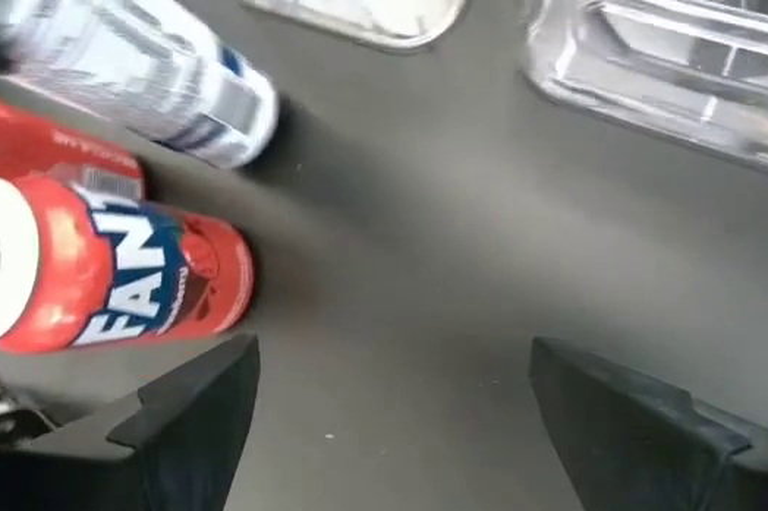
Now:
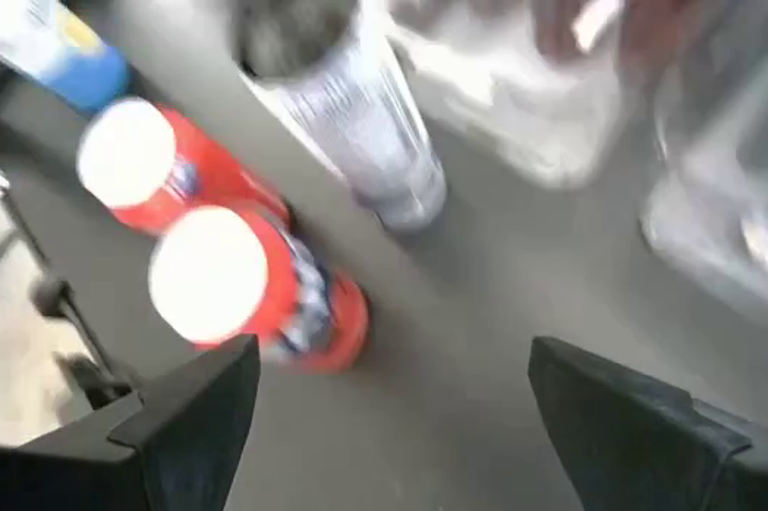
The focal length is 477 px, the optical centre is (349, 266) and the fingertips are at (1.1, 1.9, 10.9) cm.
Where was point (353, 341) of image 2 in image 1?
[239, 292]
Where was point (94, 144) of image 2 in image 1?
out of view
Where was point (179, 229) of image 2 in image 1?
out of view
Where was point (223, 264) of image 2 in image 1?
out of view
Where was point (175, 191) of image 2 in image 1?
out of view
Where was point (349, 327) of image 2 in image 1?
[228, 277]
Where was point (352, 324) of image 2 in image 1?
[232, 273]
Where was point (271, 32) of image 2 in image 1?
out of view
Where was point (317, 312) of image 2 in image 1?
[168, 272]
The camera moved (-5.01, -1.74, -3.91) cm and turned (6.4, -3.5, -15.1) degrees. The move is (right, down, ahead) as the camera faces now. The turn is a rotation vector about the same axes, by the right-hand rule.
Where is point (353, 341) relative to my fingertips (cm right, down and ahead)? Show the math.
Same point in image 1: (239, 292)
Lens distortion: small
With the camera's turn undone = (239, 292) rotated by (-6.4, 3.5, 15.1) degrees = (258, 319)
Disparity in x = 258 - 353 = -95 px
Pixels from centre = 258 - 349 = -91 px
Depth = (focal length * move right - pixels from centre * move ahead) / disparity = (477 * (-5.01) - (-91) * (-3.91)) / (-95) = (-2389.77 - 355.81) / (-95) = -2745.58 / (-95) = 28.9 cm
Right of the camera = (x - centre x) * depth / focal length = (353 - 349) * 28.9 / 477 = 0.2 cm
Down from the camera = (y - centre y) * depth / focal length = (341 - 266) * 28.9 / 477 = 4.5 cm
Offset = (right, down, depth) - fingertips = (0.2, 4.5, 28.9) - (1.1, 1.9, 10.9) = (-0.9, 2.6, 18.0) cm
Is that point where the fingertips would close? no
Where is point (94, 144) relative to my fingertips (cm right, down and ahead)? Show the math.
Same point in image 1: out of view, so can't triangulate
Depth ~ 25.8 cm
Right of the camera = (x - centre x) * depth / focal length = (94 - 349) * 25.8 / 477 = -13.8 cm
Down from the camera = (y - centre y) * depth / focal length = (144 - 266) * 25.8 / 477 = -6.6 cm
Offset = (right, down, depth) - fingertips = (-13.8, -6.6, 25.8) - (1.1, 1.9, 10.9) = (-14.9, -8.5, 14.9) cm
Is that point where the fingertips would close? no
